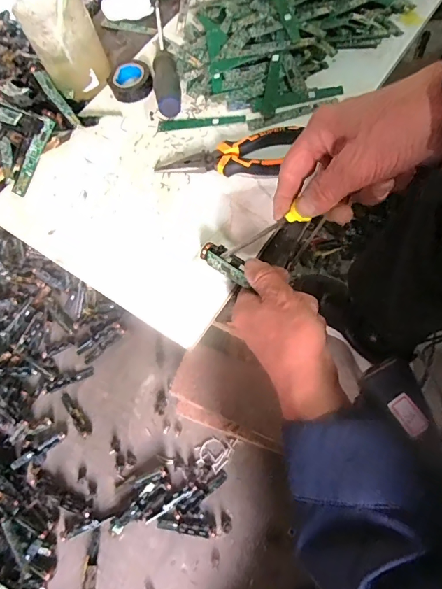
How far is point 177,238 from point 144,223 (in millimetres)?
41

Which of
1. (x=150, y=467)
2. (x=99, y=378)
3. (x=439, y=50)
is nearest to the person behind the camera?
(x=150, y=467)

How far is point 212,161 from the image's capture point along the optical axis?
1.365 feet

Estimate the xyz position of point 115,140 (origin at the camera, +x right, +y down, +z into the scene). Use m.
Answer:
(-0.119, -0.173, 0.462)

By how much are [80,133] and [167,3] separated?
0.823 feet

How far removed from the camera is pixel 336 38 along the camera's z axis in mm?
455

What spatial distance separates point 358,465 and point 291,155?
0.212 metres

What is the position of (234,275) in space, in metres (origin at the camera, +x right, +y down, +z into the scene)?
(0.012, -0.017, 0.351)

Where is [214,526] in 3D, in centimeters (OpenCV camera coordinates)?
(-1.1, 37.8, 66.7)

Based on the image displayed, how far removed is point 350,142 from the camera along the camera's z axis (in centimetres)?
25.7

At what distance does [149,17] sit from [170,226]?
1.131ft

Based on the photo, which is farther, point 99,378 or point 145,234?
point 99,378

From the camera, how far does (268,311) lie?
0.970 feet

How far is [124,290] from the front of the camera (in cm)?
38.2

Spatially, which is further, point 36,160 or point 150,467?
point 150,467

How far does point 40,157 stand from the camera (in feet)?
1.503

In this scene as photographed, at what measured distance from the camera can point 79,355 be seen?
0.829m

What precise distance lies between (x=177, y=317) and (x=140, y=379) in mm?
476

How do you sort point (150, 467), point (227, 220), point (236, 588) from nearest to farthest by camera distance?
1. point (227, 220)
2. point (236, 588)
3. point (150, 467)

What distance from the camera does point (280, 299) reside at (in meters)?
0.297

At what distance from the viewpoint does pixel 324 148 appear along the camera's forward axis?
0.945 ft

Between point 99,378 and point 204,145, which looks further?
point 99,378

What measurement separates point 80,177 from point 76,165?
1.8cm
